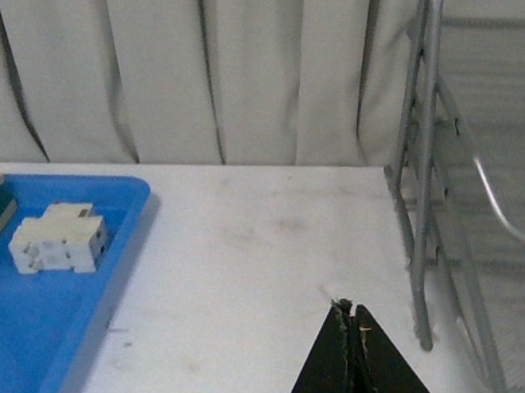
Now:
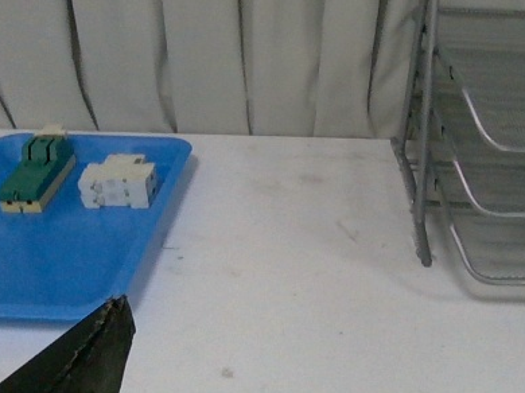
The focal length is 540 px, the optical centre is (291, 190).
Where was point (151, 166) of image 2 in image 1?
[98, 220]
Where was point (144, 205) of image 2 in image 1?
[90, 268]
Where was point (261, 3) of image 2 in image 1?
[227, 18]
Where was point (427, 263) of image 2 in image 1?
[427, 346]
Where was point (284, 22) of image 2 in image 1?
[255, 39]
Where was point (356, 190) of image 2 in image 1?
[342, 239]
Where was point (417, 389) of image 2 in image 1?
out of view
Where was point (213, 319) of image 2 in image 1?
out of view
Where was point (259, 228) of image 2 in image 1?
[226, 296]
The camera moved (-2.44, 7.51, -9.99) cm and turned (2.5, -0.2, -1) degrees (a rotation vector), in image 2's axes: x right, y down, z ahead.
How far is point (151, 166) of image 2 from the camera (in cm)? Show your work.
Same point in image 1: (98, 220)
Lens distortion: small
Without the rotation = (98, 220) rotated by (-2.5, 0.2, 1) degrees = (99, 240)
Parallax in y = 240 − 166 = 74 px
Pixels from centre = 240 − 190 = 50 px
Depth = (focal length × move down − pixels from centre × move ahead) / parallax = (540 × 7.51 − 50 × (-9.99)) / 74 = (4055.4 − (-499.5)) / 74 = 4554.9 / 74 = 61.6 cm
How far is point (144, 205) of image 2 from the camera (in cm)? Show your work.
Same point in image 1: (90, 268)
Lens distortion: small
Without the rotation = (90, 268) rotated by (-2.5, 0.2, 1) degrees = (89, 289)
Parallax in y = 289 − 205 = 84 px
Pixels from centre = 289 − 190 = 99 px
Depth = (focal length × move down − pixels from centre × move ahead) / parallax = (540 × 7.51 − 99 × (-9.99)) / 84 = (4055.4 − (-989.01)) / 84 = 5044.41 / 84 = 60.1 cm
